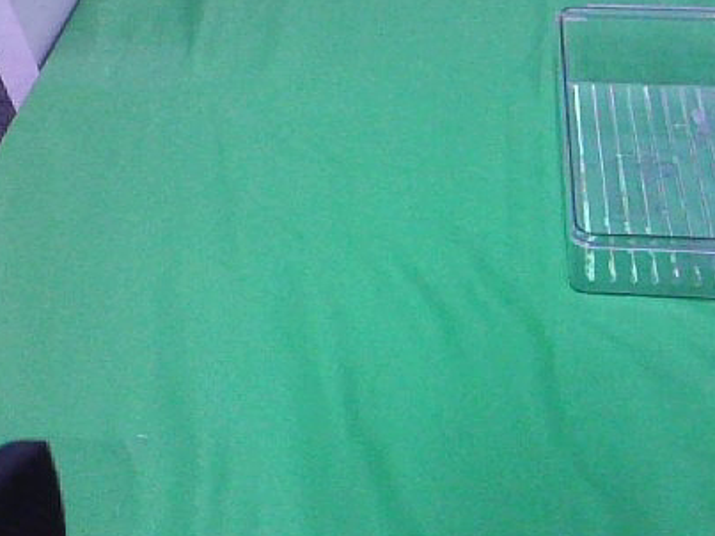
Compared with the point at column 666, row 63, is the point at column 366, row 476 closer to the camera? Answer yes or no.
Answer:
Yes
In this picture, how far from the camera is the point at column 254, row 405? In cm, please. No need to be exact.
Answer:
The camera is 42 centimetres from the point at column 254, row 405.
Find the distance between the point at column 263, row 297 and the camera. In cm, please. No need to be exact.
Answer:
I'd estimate 46 centimetres.
